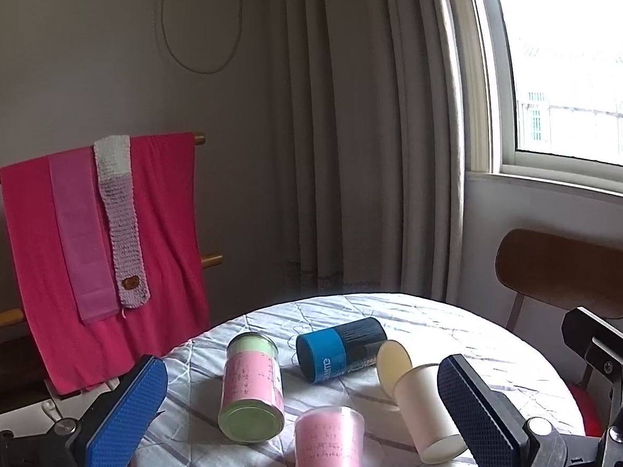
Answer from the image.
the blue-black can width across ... 6 centimeters
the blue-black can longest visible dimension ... 12 centimeters
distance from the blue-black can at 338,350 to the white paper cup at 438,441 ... 18 centimeters
